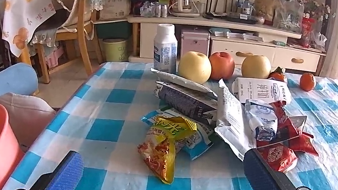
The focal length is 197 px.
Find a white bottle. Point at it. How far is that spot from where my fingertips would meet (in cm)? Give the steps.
Where the fingertips would meet: pixel (164, 148), depth ≈ 13.1 cm
White bottle: pixel (165, 48), depth ≈ 43.9 cm
Forward = object depth - fingertip depth = 43.9 - 13.1 = 30.8 cm
Right of the fingertips ≈ 0.2 cm
Down from the fingertips ≈ -14.6 cm
Total distance = sqrt(forward^2 + right^2 + down^2) = sqrt(30.8^2 + 0.2^2 + (-14.6)^2) = 34.1 cm
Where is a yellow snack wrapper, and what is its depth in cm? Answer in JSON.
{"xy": [163, 151], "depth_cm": 23.9}
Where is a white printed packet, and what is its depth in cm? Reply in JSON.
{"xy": [231, 119], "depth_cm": 24.7}
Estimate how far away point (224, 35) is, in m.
1.459
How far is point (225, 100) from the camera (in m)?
0.277
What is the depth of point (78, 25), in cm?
123.0
